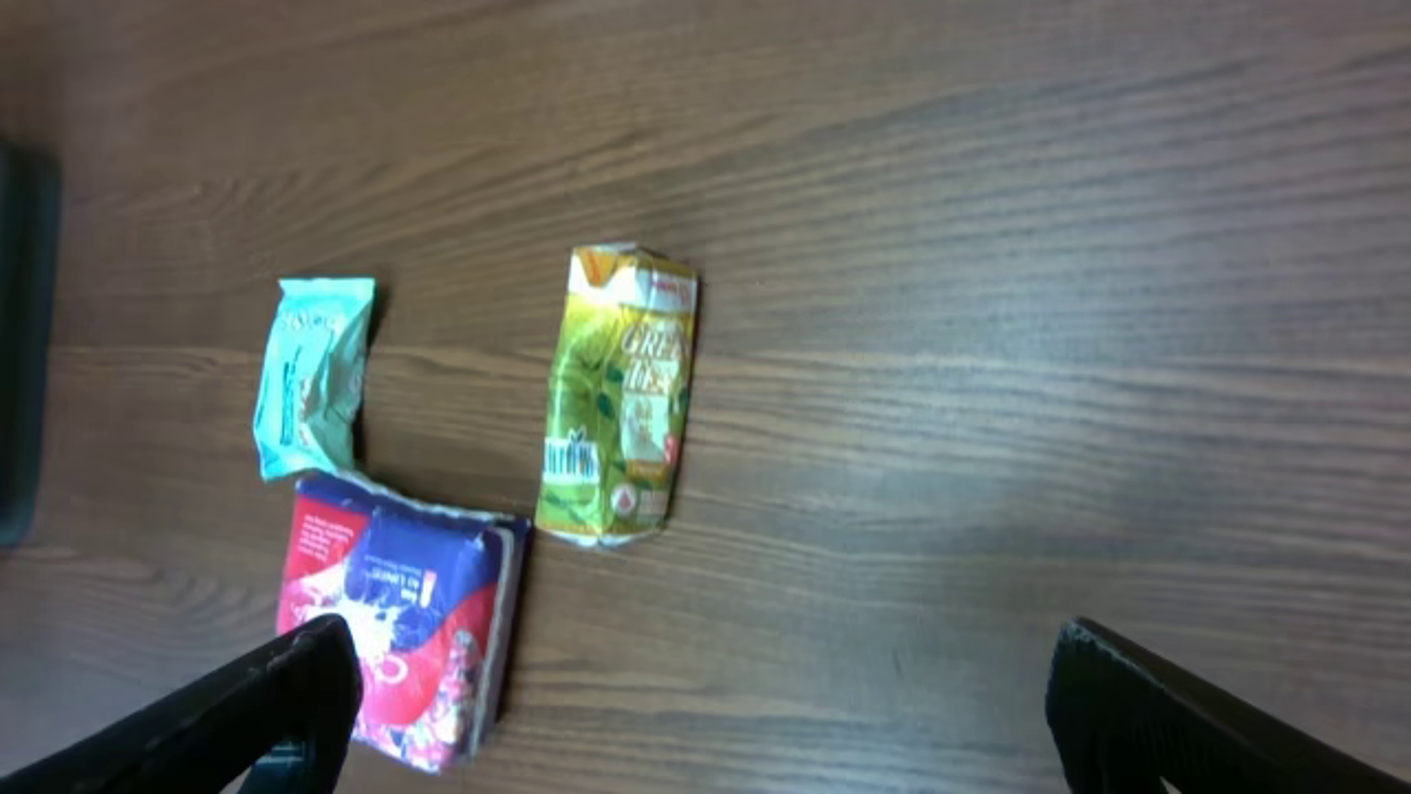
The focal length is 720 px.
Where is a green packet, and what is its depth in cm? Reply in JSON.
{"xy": [620, 376], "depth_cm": 33.2}
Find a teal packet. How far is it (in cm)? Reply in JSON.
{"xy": [316, 353], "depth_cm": 42.7}
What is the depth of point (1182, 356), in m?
0.283
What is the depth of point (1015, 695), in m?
0.297
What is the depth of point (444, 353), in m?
0.427
